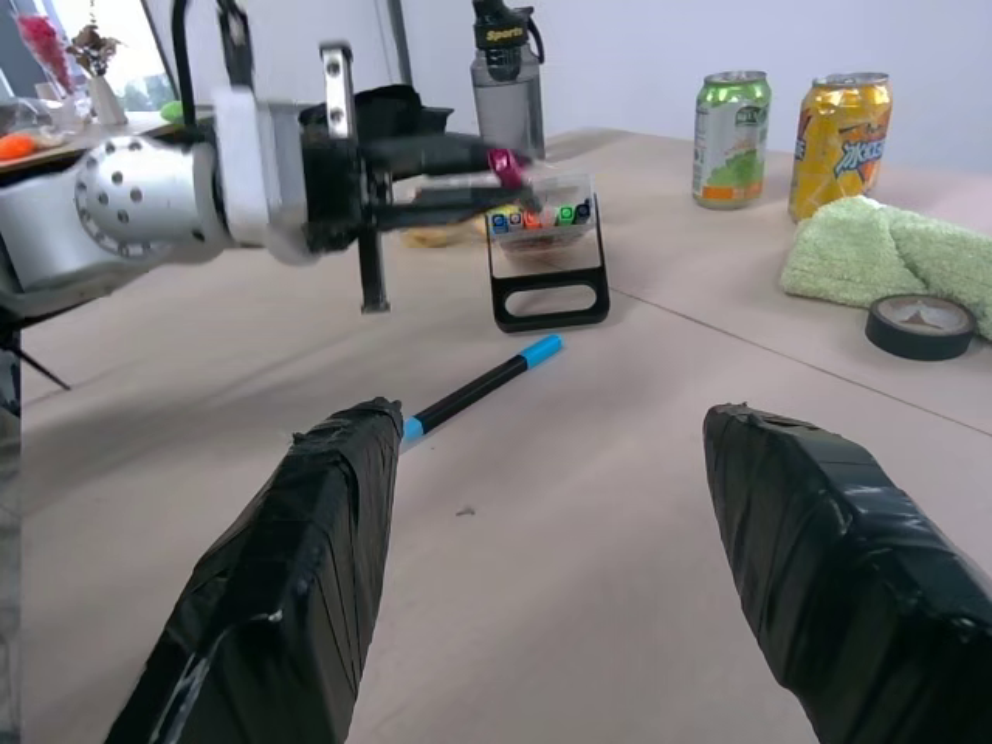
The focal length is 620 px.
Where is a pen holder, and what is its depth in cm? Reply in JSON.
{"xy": [543, 251], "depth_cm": 41.6}
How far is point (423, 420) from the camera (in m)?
0.33
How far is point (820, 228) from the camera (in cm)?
40.4
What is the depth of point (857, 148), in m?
0.45
